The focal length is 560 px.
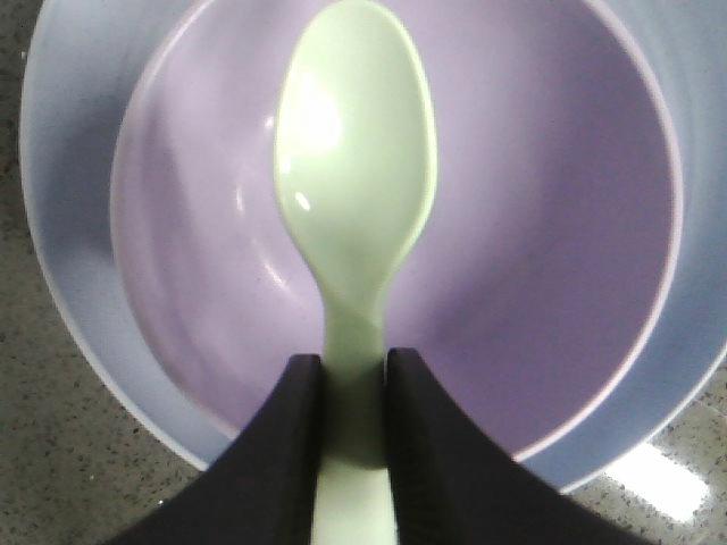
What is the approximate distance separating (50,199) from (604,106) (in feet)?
0.491

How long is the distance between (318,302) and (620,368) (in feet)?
0.286

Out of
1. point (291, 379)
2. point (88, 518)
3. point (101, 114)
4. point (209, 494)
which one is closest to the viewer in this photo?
point (209, 494)

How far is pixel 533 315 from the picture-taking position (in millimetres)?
164

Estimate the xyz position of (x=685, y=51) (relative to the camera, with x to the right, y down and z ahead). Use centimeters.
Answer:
(10.1, -5.9, 17.4)

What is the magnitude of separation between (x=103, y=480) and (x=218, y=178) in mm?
118

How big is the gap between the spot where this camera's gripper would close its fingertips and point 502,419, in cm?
5.0

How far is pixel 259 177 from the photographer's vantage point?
0.171 m

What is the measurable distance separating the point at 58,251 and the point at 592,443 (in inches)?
6.78

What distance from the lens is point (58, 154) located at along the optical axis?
0.521ft

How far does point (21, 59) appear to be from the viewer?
0.592 ft

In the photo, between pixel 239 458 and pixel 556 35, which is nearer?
pixel 239 458

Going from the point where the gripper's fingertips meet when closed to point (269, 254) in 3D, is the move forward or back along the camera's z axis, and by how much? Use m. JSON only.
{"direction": "forward", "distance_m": 0.053}

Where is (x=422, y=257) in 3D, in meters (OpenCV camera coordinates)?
(0.022, 0.004, 0.183)

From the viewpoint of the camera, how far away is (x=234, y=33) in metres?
0.136

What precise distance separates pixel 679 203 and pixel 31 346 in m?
0.198

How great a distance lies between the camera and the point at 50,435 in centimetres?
19.4

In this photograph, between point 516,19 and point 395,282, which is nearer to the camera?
point 516,19

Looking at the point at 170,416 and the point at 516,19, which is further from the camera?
the point at 170,416

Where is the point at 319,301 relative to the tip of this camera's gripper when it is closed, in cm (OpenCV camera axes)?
(-1.2, -1.2, 5.9)

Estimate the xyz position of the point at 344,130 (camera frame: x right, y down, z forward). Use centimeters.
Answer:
(-0.2, -2.2, 10.5)

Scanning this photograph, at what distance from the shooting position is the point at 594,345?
0.145 metres

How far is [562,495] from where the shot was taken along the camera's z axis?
2.68 inches

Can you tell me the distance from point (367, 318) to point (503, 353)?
0.071 meters

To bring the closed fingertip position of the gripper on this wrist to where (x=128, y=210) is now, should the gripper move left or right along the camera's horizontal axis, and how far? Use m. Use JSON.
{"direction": "left", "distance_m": 0.053}

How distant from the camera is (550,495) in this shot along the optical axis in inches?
2.67

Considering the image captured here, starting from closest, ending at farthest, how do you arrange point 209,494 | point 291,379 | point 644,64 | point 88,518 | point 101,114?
point 209,494 < point 291,379 < point 644,64 < point 101,114 < point 88,518
